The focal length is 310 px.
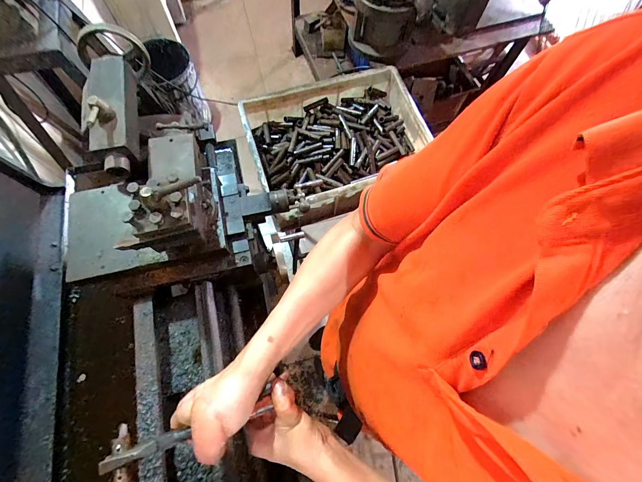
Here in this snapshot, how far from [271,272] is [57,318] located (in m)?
0.453

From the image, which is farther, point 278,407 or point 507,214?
point 278,407

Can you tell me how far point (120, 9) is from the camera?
1.345 metres

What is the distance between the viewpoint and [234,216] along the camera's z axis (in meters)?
0.506

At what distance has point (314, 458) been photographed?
12.37 inches

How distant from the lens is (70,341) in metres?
0.628

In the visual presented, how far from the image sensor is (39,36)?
79.5 centimetres

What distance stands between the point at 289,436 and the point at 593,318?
0.293m

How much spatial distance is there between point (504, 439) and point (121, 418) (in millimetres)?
722

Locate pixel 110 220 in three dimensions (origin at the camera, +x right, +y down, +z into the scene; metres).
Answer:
(-0.324, -0.032, 0.470)

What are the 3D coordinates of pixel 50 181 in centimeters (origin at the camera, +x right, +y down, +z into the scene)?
(-101.5, -22.3, 114.5)

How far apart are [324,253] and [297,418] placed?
17.6 centimetres

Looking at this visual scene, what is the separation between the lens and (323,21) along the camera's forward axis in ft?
5.094

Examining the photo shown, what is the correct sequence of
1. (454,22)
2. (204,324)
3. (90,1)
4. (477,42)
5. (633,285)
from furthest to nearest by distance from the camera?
(90,1), (454,22), (477,42), (204,324), (633,285)

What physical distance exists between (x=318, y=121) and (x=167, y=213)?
24.17 inches

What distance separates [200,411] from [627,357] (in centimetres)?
31.9

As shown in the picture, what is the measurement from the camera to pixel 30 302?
2.037 feet

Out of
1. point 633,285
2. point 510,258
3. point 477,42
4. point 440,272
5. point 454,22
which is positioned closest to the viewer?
point 633,285

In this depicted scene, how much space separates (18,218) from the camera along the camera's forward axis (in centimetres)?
63.6

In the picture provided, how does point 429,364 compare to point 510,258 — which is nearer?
point 510,258

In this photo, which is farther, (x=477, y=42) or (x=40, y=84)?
(x=40, y=84)

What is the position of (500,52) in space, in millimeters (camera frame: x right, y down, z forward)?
(912, -958, 1549)

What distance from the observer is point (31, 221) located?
0.662 meters
